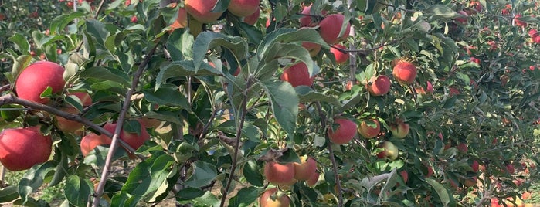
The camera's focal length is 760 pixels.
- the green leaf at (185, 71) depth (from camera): 102 centimeters.
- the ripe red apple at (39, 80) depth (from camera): 112 centimeters.
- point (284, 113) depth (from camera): 92 centimeters.
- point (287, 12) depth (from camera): 140 centimeters.
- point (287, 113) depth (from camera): 92 centimeters.
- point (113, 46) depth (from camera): 126 centimeters.
